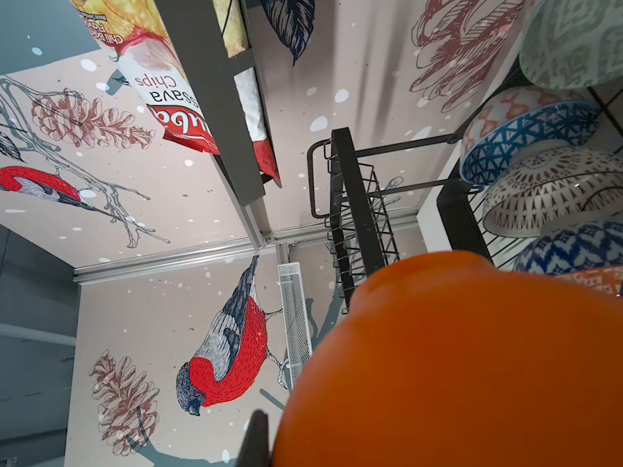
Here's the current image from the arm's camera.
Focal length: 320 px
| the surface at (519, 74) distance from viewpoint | 0.336 metres |
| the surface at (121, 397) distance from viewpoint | 0.730 metres |
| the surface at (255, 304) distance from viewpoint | 0.815 metres |
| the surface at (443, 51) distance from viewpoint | 0.485 metres |
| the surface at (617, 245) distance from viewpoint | 0.250 metres |
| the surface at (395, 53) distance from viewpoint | 0.474 metres |
